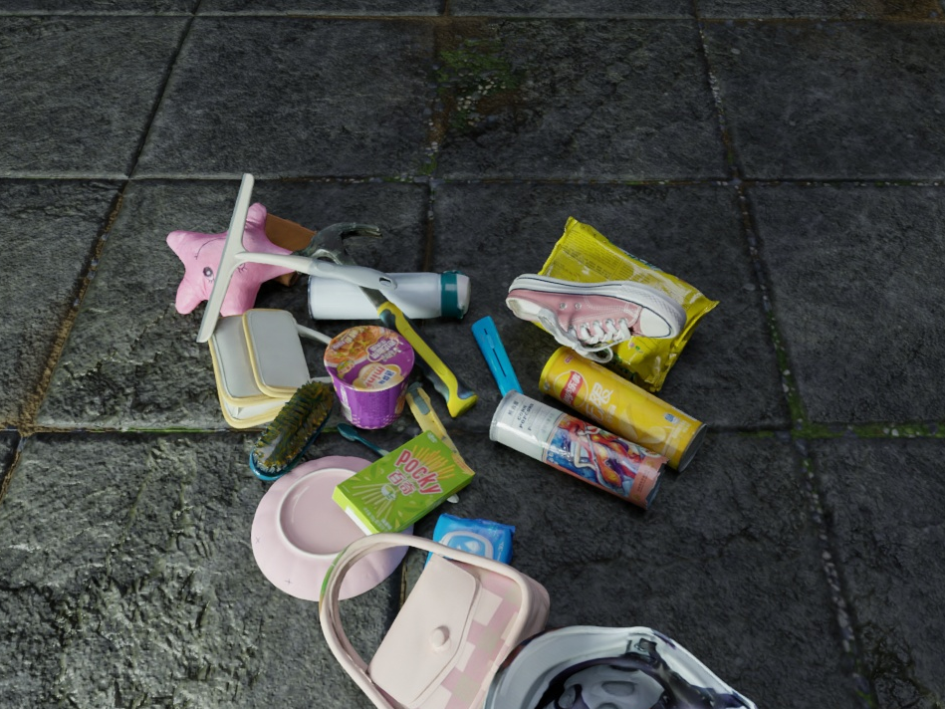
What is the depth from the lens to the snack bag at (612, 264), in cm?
124.2
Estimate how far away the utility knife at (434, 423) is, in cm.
118.4
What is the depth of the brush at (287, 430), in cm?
113.7
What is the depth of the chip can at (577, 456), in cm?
112.7
